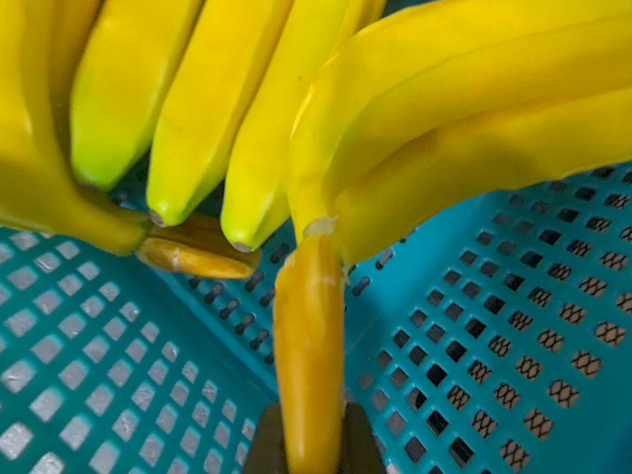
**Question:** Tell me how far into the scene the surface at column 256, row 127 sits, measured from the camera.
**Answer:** 0.165 meters or so.

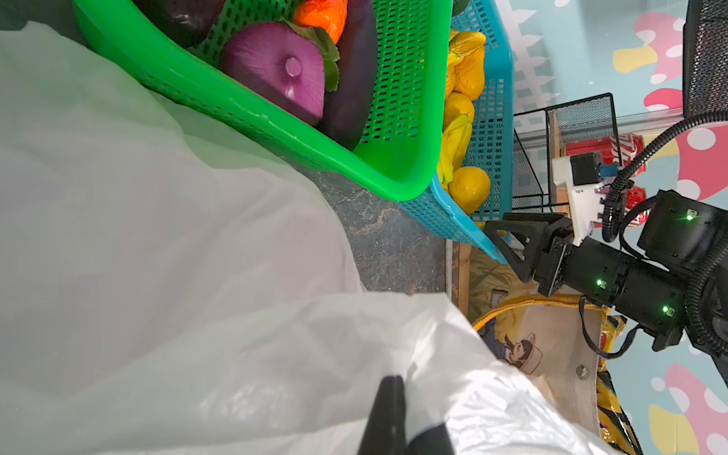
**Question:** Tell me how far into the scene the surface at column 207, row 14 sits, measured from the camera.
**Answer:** 0.222 meters or so.

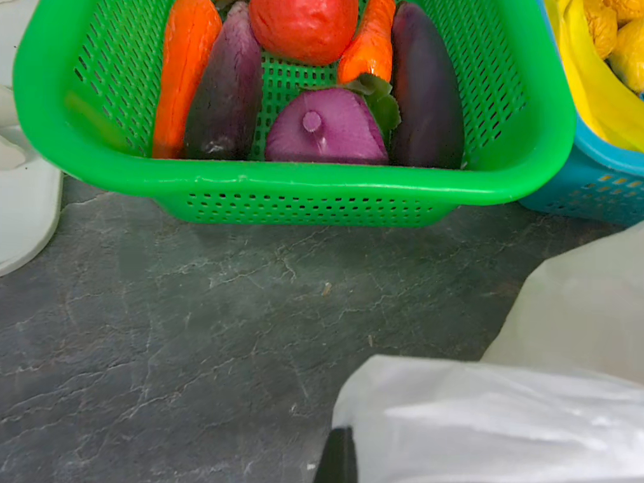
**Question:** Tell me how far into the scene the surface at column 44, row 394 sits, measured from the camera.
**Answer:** 0.226 meters or so.

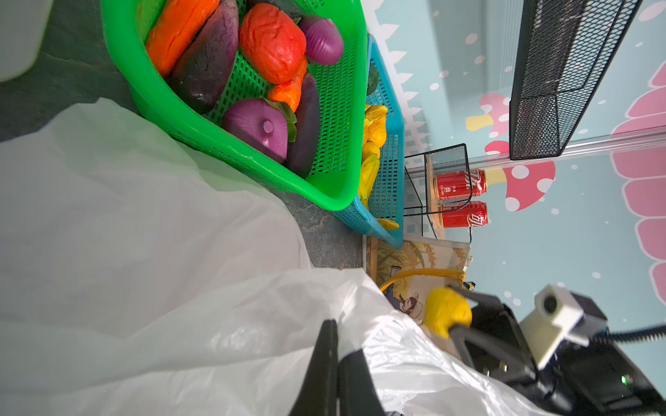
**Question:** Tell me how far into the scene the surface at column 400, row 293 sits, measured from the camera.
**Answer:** 0.495 meters or so.

